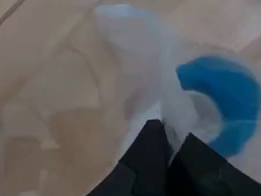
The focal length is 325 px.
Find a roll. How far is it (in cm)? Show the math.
Location: (224, 100)
Edges: (207, 56), (247, 140)
Size in the image = √((247 - 207)² + (140 - 56)²) = 93 px
Real size ≈ 7.0 cm
Depth = focal length · real size / size in the image = 325 · 7.0 / 93 = 24.5 cm
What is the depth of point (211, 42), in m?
0.25
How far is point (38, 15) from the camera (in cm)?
23.1
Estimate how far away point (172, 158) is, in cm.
8.0
